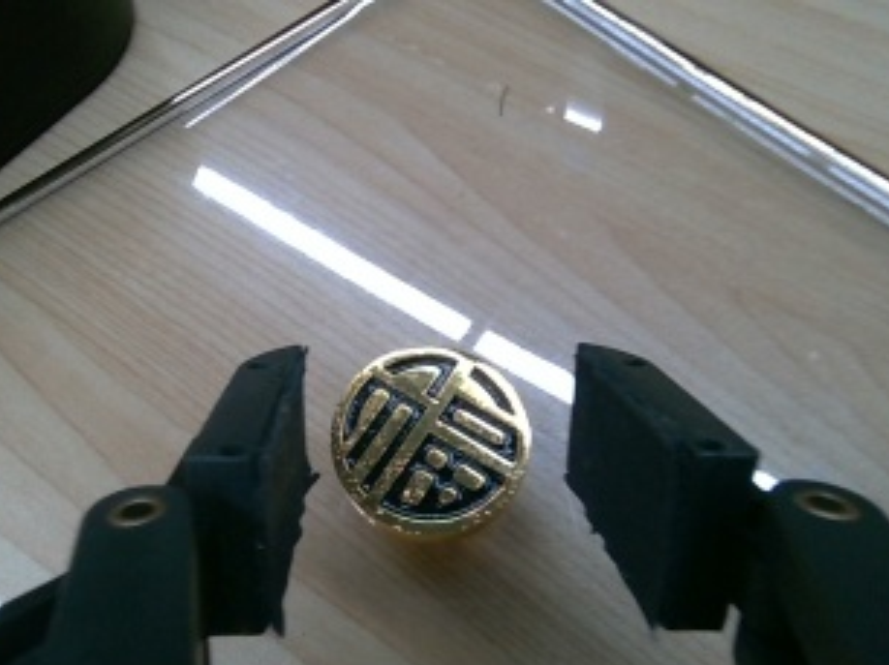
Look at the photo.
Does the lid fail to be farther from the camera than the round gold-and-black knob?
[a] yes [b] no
b
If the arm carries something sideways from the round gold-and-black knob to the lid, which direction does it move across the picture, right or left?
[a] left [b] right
b
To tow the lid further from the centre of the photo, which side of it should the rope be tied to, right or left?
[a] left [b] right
b
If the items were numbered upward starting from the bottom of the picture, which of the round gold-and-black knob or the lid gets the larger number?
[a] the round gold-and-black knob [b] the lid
b
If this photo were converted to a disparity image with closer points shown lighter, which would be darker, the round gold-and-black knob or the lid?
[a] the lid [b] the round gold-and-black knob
a
